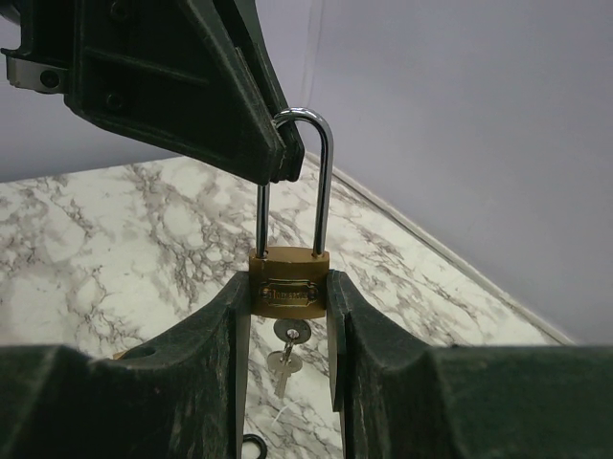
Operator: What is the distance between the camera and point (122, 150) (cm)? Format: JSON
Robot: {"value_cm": 70.2}
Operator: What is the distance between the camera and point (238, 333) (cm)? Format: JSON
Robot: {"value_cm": 11.0}
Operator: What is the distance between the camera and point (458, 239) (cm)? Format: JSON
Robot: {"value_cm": 67.2}
